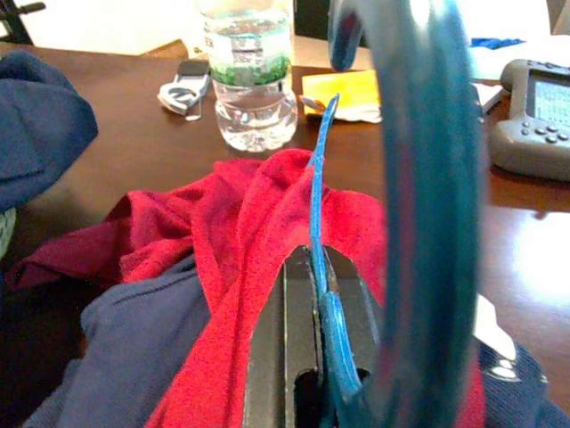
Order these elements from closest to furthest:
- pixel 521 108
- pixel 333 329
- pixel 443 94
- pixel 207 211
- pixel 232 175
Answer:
pixel 443 94
pixel 333 329
pixel 207 211
pixel 232 175
pixel 521 108

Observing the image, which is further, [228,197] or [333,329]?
[228,197]

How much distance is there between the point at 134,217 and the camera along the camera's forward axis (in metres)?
0.236

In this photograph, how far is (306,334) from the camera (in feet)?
0.221

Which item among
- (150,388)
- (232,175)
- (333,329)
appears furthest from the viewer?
(232,175)

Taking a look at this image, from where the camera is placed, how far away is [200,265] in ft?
0.550

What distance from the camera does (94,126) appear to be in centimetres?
23.2

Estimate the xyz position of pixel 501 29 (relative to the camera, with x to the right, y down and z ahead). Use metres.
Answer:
(0.581, -0.478, 0.963)

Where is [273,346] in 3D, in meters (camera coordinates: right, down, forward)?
(-0.002, 0.025, 0.067)

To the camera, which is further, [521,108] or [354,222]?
[521,108]

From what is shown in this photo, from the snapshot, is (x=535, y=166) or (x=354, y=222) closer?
(x=354, y=222)

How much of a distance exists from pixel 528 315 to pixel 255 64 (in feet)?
0.862

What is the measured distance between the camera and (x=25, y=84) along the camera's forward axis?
0.210m

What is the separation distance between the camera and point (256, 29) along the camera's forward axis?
0.944 ft

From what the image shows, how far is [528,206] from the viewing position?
278mm

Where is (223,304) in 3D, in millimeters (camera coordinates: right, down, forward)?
(-21, 33, 126)

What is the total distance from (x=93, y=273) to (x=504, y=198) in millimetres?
308

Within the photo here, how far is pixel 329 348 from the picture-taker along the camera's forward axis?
6.4cm

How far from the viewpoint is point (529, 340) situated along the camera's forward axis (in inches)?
7.73

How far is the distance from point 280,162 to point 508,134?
20.3cm

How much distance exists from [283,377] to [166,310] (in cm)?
10.6

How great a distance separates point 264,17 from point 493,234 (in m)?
0.237

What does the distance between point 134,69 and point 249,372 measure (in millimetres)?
589
